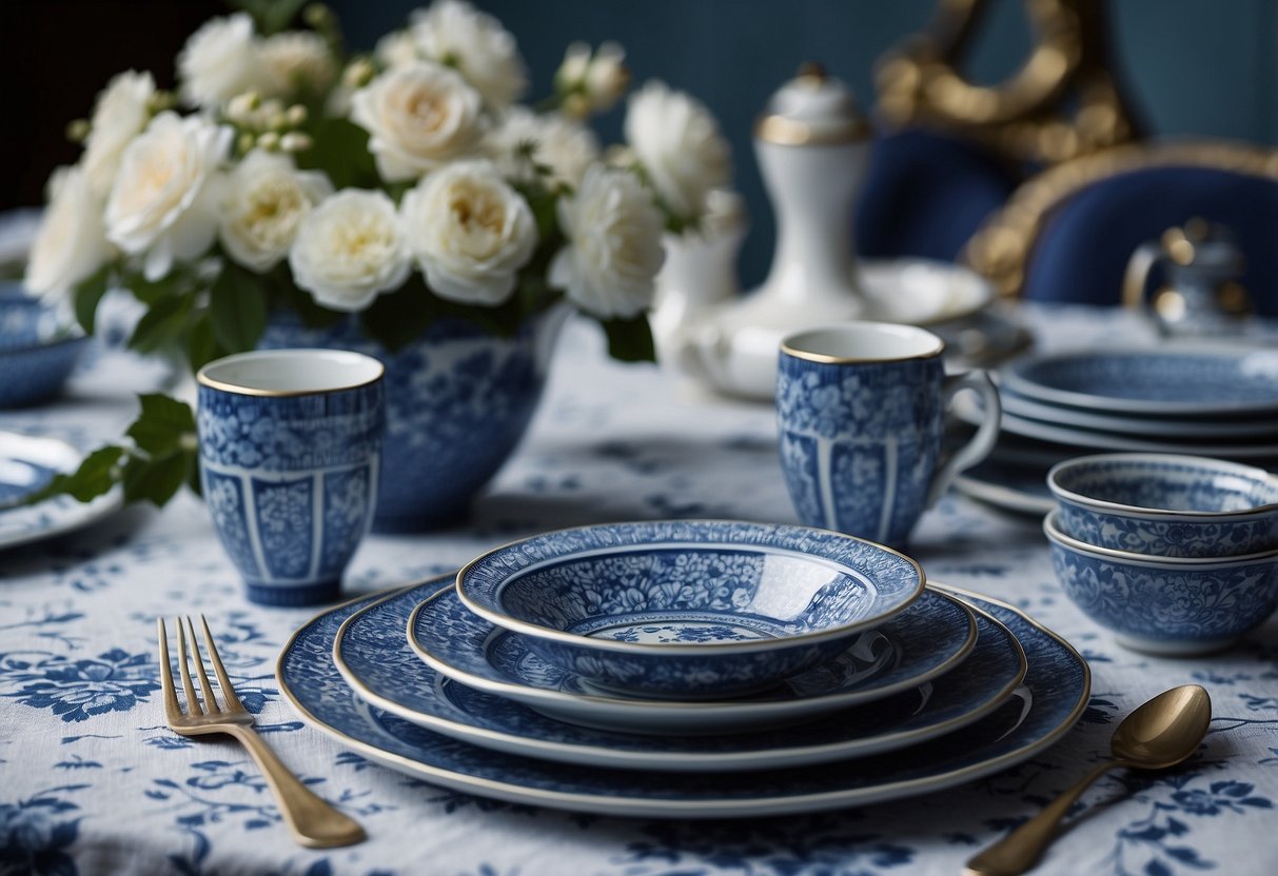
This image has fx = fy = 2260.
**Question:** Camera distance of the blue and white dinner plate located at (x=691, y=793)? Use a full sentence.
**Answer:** The camera's distance to the blue and white dinner plate located at (x=691, y=793) comes out to 76.6 centimetres.

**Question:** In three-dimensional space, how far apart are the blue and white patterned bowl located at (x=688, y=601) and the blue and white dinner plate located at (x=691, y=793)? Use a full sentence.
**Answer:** The vector from the blue and white patterned bowl located at (x=688, y=601) to the blue and white dinner plate located at (x=691, y=793) has a length of 13.8 centimetres.

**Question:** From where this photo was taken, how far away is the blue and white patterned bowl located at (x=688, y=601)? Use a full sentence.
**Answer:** Relative to the camera, the blue and white patterned bowl located at (x=688, y=601) sits at a depth of 89.3 centimetres.

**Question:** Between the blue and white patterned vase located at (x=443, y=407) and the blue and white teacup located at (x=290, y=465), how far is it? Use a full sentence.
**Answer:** Between the blue and white teacup located at (x=290, y=465) and the blue and white patterned vase located at (x=443, y=407), the distance is 13.8 centimetres.

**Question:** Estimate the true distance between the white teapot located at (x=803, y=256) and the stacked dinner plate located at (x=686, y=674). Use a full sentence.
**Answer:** The estimated distance from the stacked dinner plate located at (x=686, y=674) to the white teapot located at (x=803, y=256) is 55.3 centimetres.

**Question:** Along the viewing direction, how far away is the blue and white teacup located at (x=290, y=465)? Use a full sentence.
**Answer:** From where the picture was taken, the blue and white teacup located at (x=290, y=465) is about 94.6 centimetres away.

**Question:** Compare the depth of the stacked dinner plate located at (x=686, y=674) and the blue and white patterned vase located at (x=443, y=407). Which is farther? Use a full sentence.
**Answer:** From the camera's viewpoint, the farther of the stacked dinner plate located at (x=686, y=674) and the blue and white patterned vase located at (x=443, y=407) is the blue and white patterned vase.

